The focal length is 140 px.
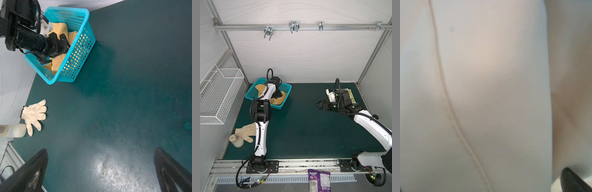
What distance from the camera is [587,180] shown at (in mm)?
97

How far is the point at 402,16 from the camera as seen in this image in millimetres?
74

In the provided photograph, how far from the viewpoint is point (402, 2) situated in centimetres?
7.1

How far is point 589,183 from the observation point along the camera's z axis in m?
0.098

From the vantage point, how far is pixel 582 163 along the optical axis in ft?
0.293

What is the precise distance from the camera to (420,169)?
77 mm

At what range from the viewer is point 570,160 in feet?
0.296

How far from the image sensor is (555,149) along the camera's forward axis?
93 mm
